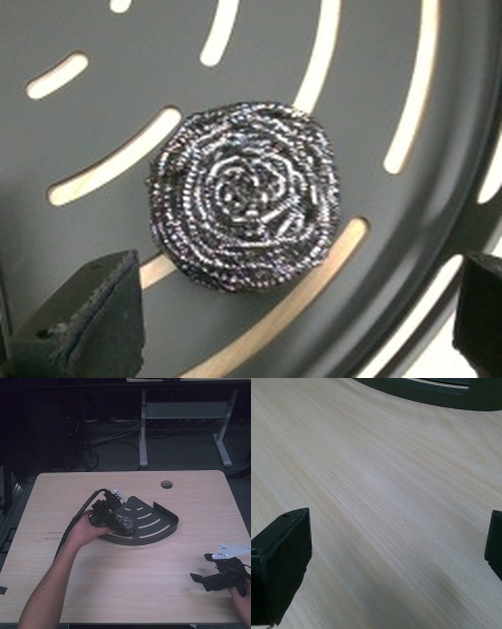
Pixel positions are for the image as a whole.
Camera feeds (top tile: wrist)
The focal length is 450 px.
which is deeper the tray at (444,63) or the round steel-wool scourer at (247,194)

the tray

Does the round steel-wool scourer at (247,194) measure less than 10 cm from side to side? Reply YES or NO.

YES

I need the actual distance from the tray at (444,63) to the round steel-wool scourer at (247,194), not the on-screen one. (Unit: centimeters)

11.0 cm

